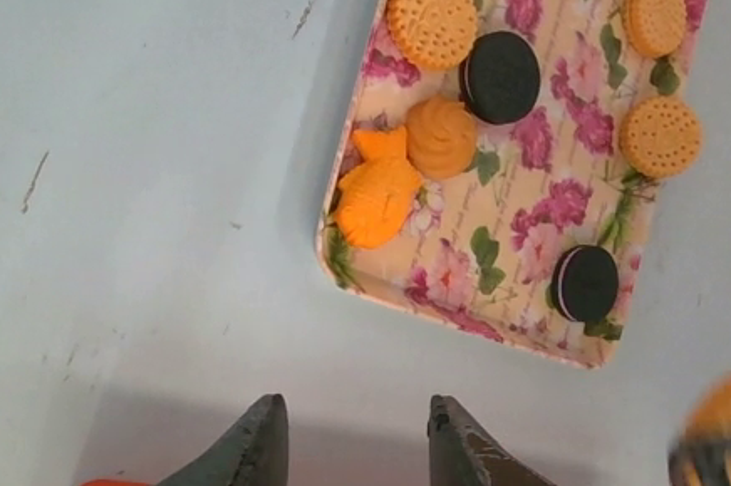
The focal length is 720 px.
Suppose a robot drags the floral tray seen at (x=550, y=195) a little to the right. Relative to the image, is that toward the centre or away from the centre? -> away from the centre
With columns numbered from the left edge, is the column shift that would bring the black cookie seen at (x=500, y=79) to the centre negative or positive? -> negative
